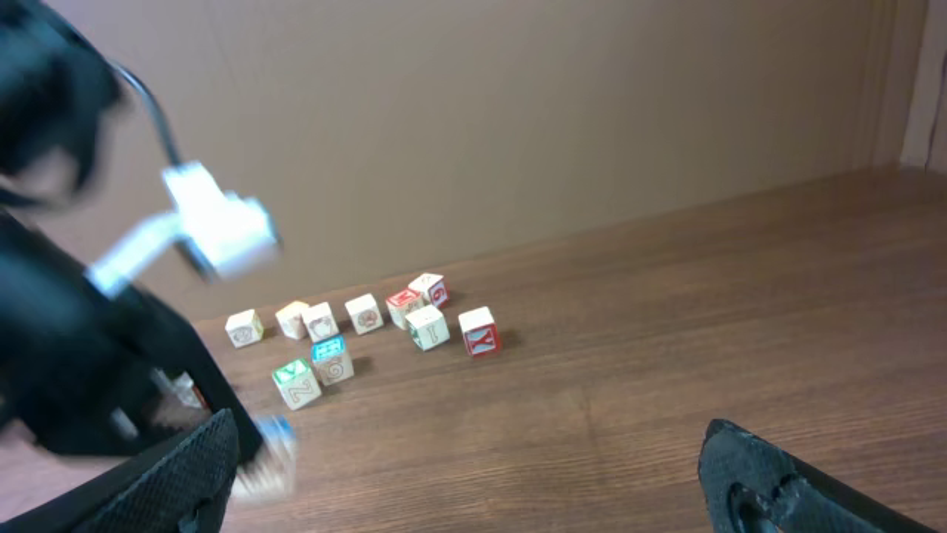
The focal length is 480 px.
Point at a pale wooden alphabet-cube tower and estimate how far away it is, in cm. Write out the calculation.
Position in the image: (425, 320)
Edges: (421, 310), (436, 345)
Size in the image = √((436 - 421)² + (345 - 310)²) = 38 px
Real size ≈ 3.7 cm
Distance = focal length · real size / size in the image = 480 · 3.7 / 38 = 46.7 cm
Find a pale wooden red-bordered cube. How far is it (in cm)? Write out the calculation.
Position in the image: (478, 326)
Edges: (473, 311), (486, 354)
Size in the image = √((486 - 473)² + (354 - 311)²) = 45 px
Real size ≈ 4.1 cm
Distance = focal length · real size / size in the image = 480 · 4.1 / 45 = 43.7 cm
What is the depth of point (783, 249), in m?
0.479
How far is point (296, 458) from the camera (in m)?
0.375
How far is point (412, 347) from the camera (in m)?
0.479
